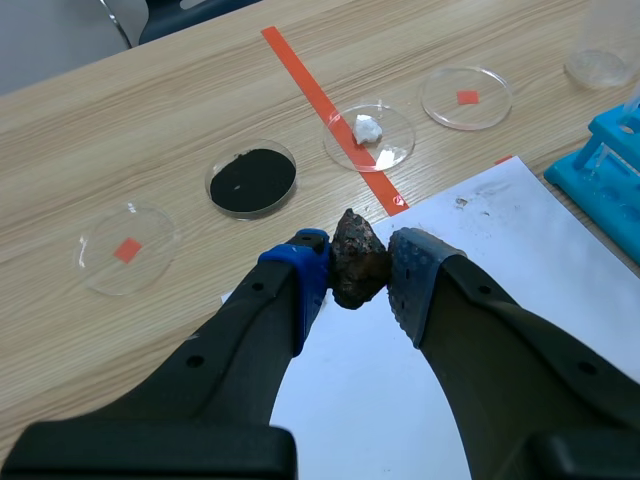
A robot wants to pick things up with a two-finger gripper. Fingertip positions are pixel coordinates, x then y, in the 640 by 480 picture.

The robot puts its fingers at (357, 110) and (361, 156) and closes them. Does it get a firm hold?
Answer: Yes

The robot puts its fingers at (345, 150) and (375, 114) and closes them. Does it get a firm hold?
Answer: Yes

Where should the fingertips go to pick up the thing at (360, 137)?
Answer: [[343, 132], [391, 131]]

